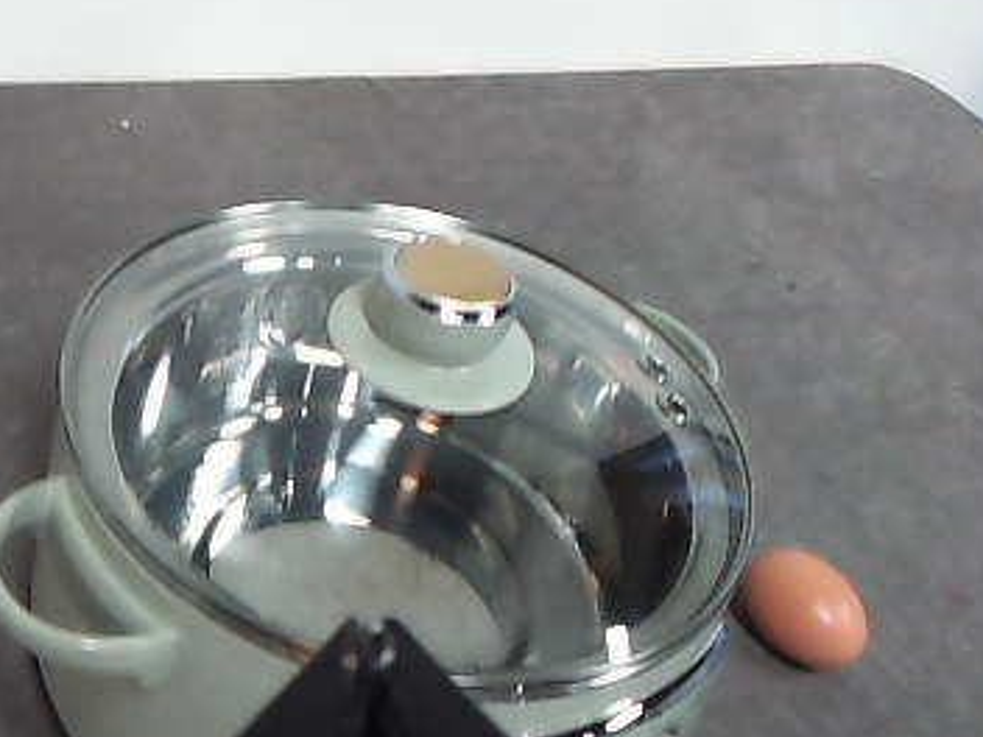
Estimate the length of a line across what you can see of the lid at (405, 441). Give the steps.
True size ≈ 23.9 cm
Endpoints: (63, 366), (750, 517)
Size in the image = sqrt((750 - 63)^2 + (517 - 366)^2) = 703 px
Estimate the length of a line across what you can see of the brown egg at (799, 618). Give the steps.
True size ≈ 4.5 cm
Endpoints: (779, 652), (831, 566)
Size in the image = sqrt((831 - 779)^2 + (652 - 566)^2) = 100 px
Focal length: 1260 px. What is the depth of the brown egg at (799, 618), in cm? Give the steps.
Depth = focal length * true size / size in the image = 1260 * 4.5 / 100 = 56.7 cm
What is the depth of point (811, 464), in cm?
68.4
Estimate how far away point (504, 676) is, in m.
0.354
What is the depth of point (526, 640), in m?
0.502
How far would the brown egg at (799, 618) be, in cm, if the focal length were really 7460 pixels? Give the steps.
Depth = focal length * true size / size in the image = 7460 * 4.5 / 100 = 335.7 cm
